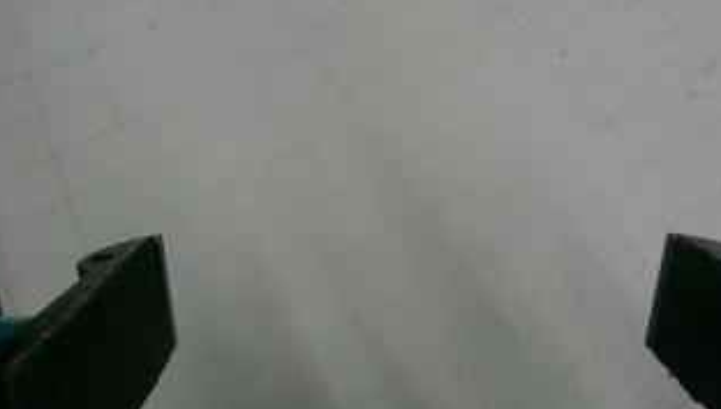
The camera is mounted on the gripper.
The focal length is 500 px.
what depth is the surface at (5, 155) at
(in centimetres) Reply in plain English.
Relative to the camera, the surface at (5, 155) sits at a depth of 16.7cm.
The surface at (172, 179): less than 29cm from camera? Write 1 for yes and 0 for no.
1
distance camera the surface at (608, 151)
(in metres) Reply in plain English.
The camera is separated from the surface at (608, 151) by 0.162m.
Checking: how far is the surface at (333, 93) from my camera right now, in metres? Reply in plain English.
The camera sees the surface at (333, 93) at a depth of 0.175m.
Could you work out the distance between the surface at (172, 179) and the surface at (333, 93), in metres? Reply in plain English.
The real-world distance between the surface at (172, 179) and the surface at (333, 93) is approximately 0.061m.
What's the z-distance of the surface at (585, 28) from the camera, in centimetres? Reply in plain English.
Looking through the camera, the surface at (585, 28) is about 18.6cm away.
